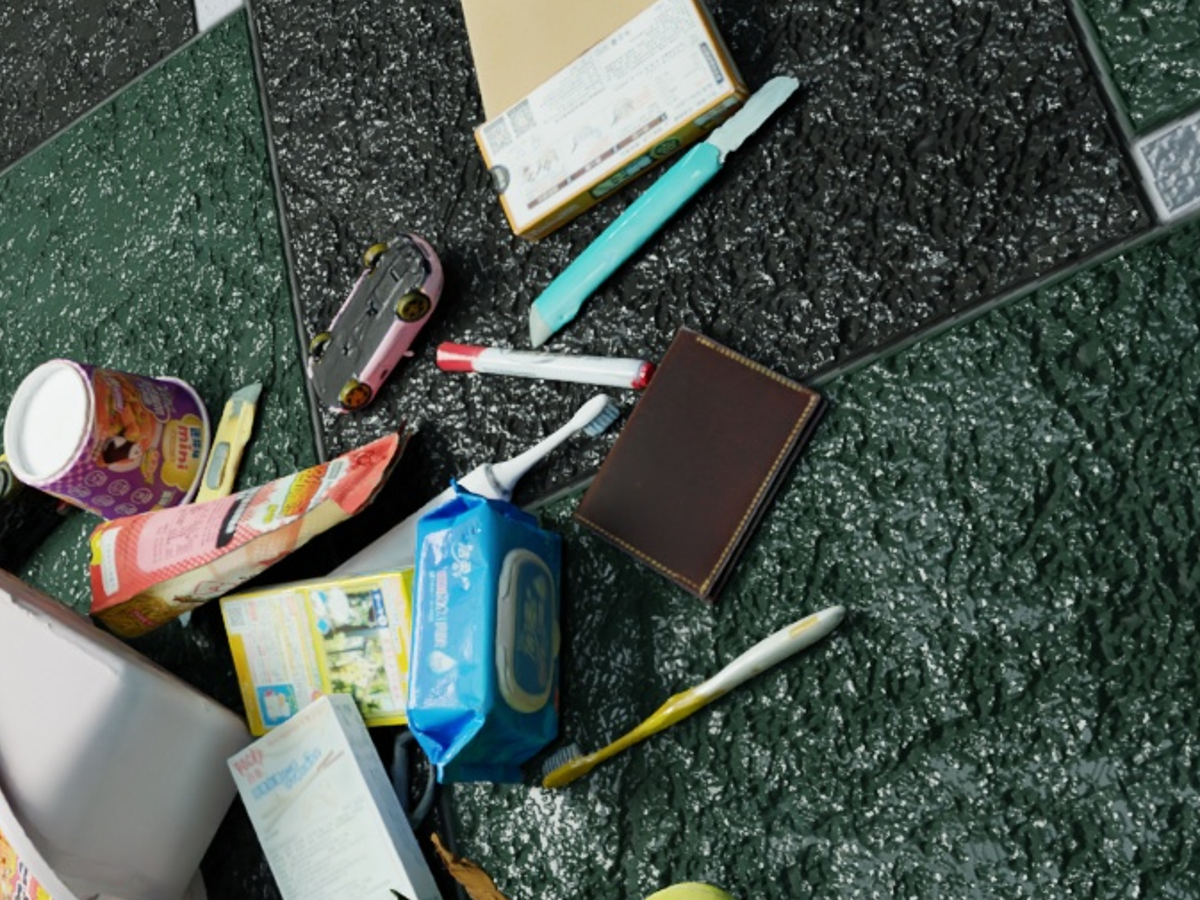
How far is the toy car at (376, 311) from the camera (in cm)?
100.2
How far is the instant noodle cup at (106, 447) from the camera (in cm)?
108.2
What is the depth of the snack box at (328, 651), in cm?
94.7
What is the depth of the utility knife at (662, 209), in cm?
91.1
